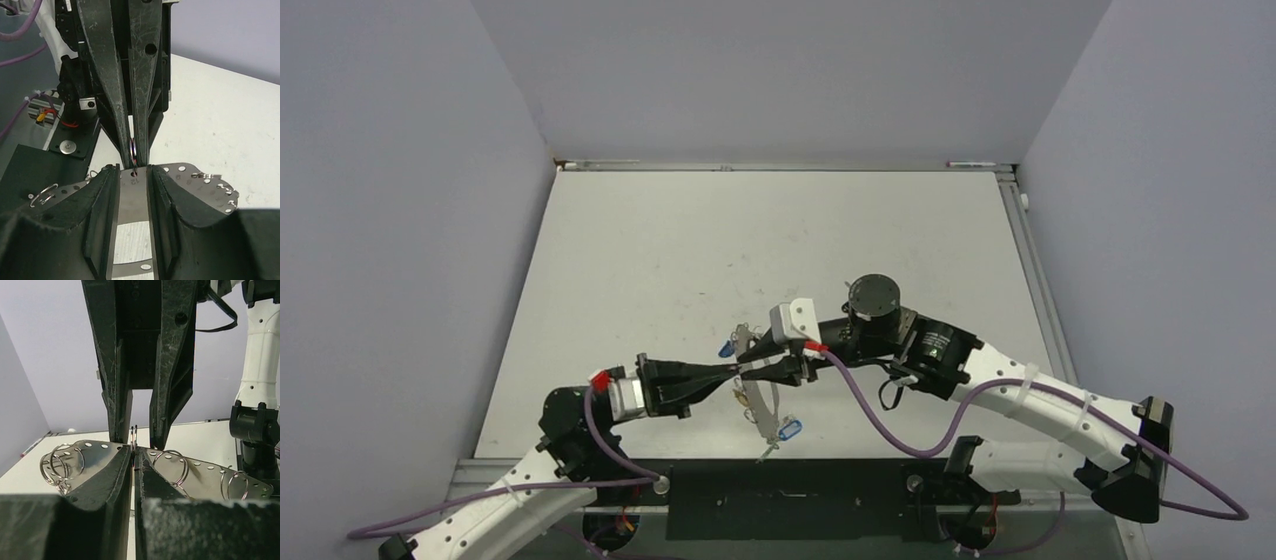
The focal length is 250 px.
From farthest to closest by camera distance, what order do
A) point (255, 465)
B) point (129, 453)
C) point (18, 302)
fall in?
point (18, 302) → point (255, 465) → point (129, 453)

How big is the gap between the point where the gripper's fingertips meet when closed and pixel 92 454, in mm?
26

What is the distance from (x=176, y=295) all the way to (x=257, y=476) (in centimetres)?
45.8

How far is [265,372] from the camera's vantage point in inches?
17.76

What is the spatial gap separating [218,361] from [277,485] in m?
0.413

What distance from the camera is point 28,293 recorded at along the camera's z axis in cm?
82.6

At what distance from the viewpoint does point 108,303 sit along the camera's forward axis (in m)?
0.160

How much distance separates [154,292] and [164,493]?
13.9cm

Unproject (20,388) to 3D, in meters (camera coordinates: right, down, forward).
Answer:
(-0.447, -0.116, 0.944)

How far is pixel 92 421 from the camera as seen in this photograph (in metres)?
0.993

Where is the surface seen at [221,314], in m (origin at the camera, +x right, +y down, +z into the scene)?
(0.226, -0.292, 0.697)

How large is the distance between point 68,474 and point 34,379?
92.1 cm

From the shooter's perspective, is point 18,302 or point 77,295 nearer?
point 77,295

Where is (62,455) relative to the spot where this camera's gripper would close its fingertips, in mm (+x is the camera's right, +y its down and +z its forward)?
(-45, 4, 9)

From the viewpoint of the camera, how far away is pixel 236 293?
0.664 m

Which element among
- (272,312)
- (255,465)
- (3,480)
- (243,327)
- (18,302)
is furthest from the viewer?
(18,302)

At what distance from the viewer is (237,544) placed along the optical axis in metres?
0.030

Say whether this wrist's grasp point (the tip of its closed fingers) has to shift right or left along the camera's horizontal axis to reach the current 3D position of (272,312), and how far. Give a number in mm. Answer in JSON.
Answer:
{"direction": "right", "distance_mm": 231}

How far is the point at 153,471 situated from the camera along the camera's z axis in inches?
4.05

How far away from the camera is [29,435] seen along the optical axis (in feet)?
3.198

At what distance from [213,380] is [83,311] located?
1.528ft

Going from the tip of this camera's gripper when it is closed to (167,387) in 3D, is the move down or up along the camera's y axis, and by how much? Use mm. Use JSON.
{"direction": "up", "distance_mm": 38}

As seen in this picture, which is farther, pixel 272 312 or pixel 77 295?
pixel 77 295

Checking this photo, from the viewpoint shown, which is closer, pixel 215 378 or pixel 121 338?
pixel 121 338

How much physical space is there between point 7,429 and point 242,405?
2.533ft

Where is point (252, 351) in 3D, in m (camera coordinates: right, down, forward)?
(0.206, -0.125, 0.458)

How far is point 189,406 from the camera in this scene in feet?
2.791
